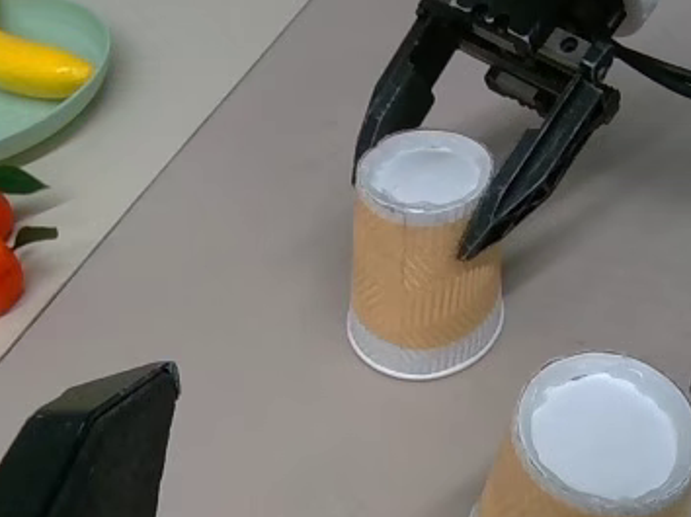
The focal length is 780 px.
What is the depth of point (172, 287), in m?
0.375
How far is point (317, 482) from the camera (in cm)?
30.1
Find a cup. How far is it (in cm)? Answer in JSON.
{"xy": [428, 309], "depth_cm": 30.3}
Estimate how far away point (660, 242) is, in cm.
37.1
